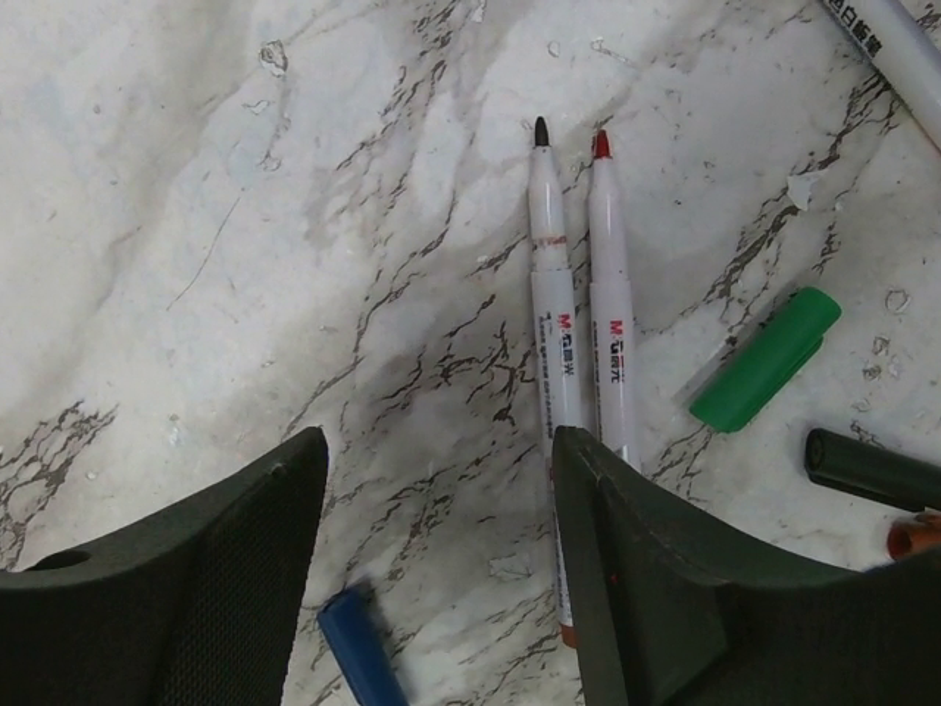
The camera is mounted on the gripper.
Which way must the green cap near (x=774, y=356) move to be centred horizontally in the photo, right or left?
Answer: Left
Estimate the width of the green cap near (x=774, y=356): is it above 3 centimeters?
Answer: No
